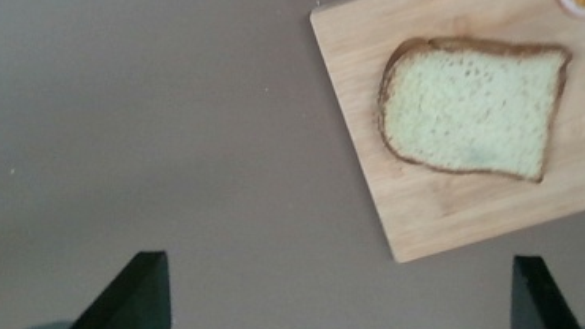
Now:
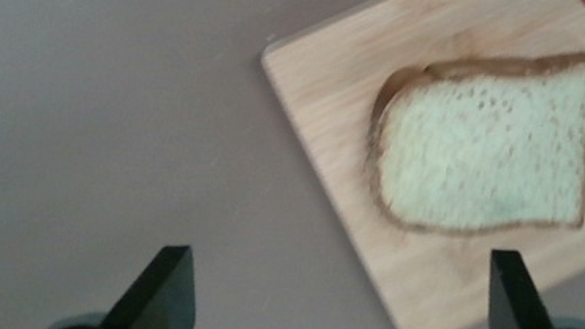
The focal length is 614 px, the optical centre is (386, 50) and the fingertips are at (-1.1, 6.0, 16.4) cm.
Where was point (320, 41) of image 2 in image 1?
[353, 10]
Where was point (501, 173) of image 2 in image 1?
[479, 128]
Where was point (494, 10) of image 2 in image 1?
[487, 2]
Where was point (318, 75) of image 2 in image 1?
[348, 34]
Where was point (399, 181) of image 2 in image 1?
[398, 122]
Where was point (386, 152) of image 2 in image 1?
[391, 98]
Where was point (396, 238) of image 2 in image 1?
[394, 168]
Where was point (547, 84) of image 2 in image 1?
[521, 64]
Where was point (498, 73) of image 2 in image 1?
[483, 50]
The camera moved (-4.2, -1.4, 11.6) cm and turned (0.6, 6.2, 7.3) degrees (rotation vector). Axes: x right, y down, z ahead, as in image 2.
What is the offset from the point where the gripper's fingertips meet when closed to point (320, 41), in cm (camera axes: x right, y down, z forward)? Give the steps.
Match in image 1: (353, 10)
Lens distortion: small
With the camera's turn undone = (353, 10) rotated by (-0.6, -6.2, -7.3) degrees = (281, 25)
Disparity in x = 281 − 320 = -39 px
Pixels from centre = 281 − 386 = -105 px
Depth = (focal length × move right − pixels from centre × move ahead) / disparity = (614 × (-4.2) − (-105) × 11.6) / (-39) = (-2578.8 − (-1218)) / (-39) = -1360.8 / (-39) = 34.9 cm
Right of the camera = (x − centre x) × depth / focal length = (320 − 386) × 34.9 / 614 = -3.8 cm
Down from the camera = (y − centre y) × depth / focal length = (41 − 50) × 34.9 / 614 = -0.5 cm
Offset = (right, down, depth) − fingertips = (-3.8, -0.5, 34.9) − (-1.1, 6.0, 16.4) = (-2.7, -6.5, 18.5) cm
Would the fingertips close on that exact spot? no
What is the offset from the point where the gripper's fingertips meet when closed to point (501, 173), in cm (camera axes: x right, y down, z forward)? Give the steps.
Match in image 1: (479, 128)
Lens distortion: small
With the camera's turn undone = (479, 128) rotated by (-0.6, -6.2, -7.3) degrees = (422, 125)
Disparity in x = 422 − 501 = -79 px
Pixels from centre = 422 − 386 = 36 px
Depth = (focal length × move right − pixels from centre × move ahead) / disparity = (614 × (-4.2) − 36 × 11.6) / (-79) = (-2578.8 − 417.6) / (-79) = -2996.4 / (-79) = 37.9 cm
Right of the camera = (x − centre x) × depth / focal length = (501 − 386) × 37.9 / 614 = 7.1 cm
Down from the camera = (y − centre y) × depth / focal length = (173 − 50) × 37.9 / 614 = 7.6 cm
Offset = (right, down, depth) − fingertips = (7.1, 7.6, 37.9) − (-1.1, 6.0, 16.4) = (8.2, 1.6, 21.5) cm
Would the fingertips close on that exact spot? no
